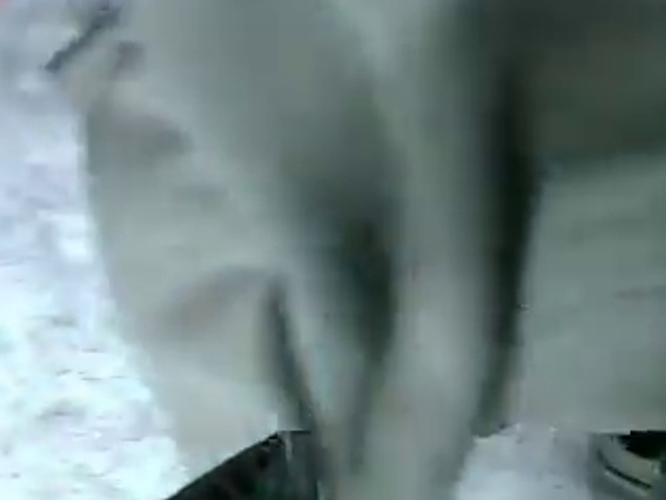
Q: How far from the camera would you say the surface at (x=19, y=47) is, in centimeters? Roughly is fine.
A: The depth is 17 cm.
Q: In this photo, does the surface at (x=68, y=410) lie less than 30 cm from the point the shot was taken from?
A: yes
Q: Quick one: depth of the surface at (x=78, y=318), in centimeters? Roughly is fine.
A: Its depth is about 20 cm.
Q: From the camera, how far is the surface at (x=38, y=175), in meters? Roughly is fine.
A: It's 0.18 m away.
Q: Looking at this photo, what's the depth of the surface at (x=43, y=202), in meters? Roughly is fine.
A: Looks like 0.19 m.
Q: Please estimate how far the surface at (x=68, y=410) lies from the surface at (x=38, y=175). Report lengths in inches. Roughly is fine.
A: About 2 in apart.
